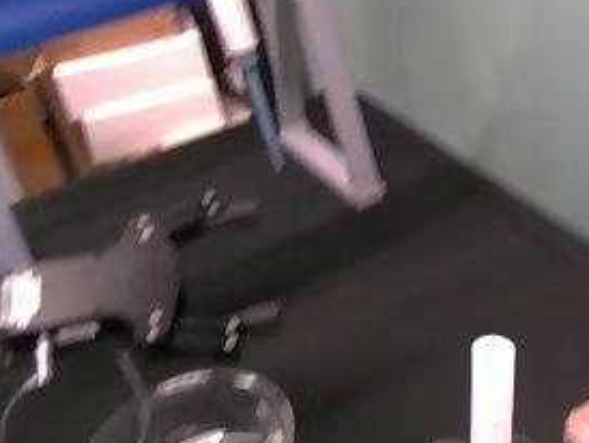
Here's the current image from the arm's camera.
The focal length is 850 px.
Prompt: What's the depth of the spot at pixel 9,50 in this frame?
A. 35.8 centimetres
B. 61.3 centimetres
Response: B. 61.3 centimetres

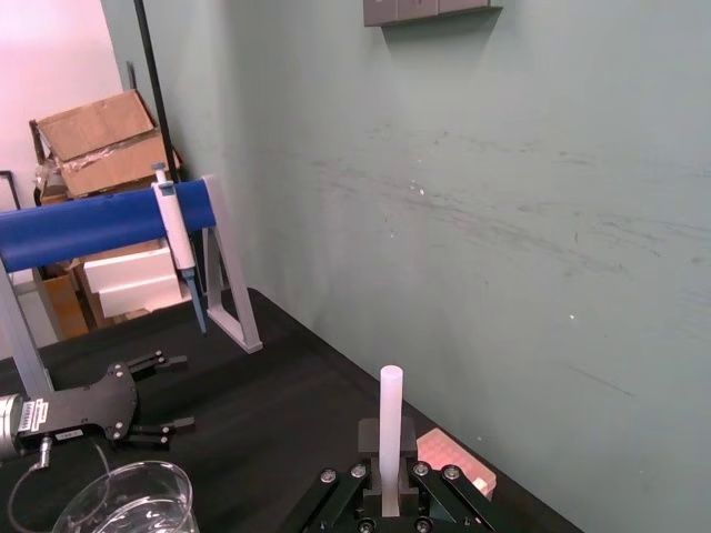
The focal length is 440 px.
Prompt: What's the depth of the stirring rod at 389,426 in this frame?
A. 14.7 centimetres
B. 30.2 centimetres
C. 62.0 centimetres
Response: A. 14.7 centimetres

